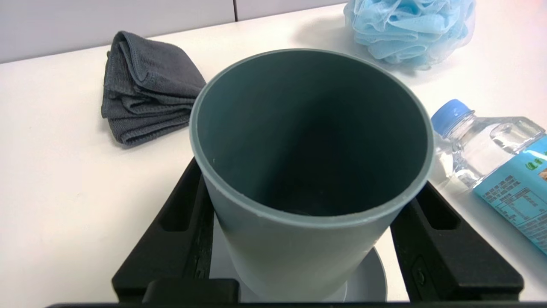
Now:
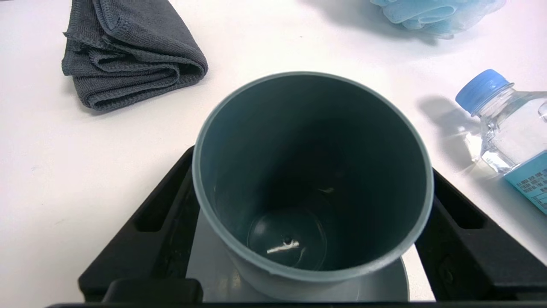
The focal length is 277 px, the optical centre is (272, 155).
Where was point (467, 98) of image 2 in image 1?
[437, 123]
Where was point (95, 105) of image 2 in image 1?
[126, 141]
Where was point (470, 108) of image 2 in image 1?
[441, 132]
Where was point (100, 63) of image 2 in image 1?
[131, 107]
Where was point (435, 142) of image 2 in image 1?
hidden
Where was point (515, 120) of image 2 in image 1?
[475, 142]
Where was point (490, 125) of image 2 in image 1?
[459, 146]
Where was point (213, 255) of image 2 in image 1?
[226, 262]
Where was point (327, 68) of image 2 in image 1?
hidden
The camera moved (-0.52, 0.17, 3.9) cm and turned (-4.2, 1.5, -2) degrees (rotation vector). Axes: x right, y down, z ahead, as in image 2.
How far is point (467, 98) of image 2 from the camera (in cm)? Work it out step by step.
Match in image 1: (437, 123)
Lens distortion: small
Without the rotation = (437, 123) rotated by (4.2, -1.5, 2) degrees = (430, 109)
Shift in x = 430 - 467 = -37 px
Pixels from centre = 430 - 272 = 158 px
Depth = (focal length * move right - pixels from centre * move ahead) / shift = (277 * (-0.52) - 158 * 3.9) / (-37) = (-144.04 - 616.2) / (-37) = -760.24 / (-37) = 20.5 cm
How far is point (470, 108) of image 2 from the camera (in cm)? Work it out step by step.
Match in image 1: (441, 132)
Lens distortion: small
Without the rotation = (441, 132) rotated by (4.2, -1.5, 2) degrees = (434, 118)
Shift in x = 434 - 470 = -36 px
Pixels from centre = 434 - 272 = 162 px
Depth = (focal length * move right - pixels from centre * move ahead) / shift = (277 * (-0.52) - 162 * 3.9) / (-36) = (-144.04 - 631.8) / (-36) = -775.84 / (-36) = 21.6 cm
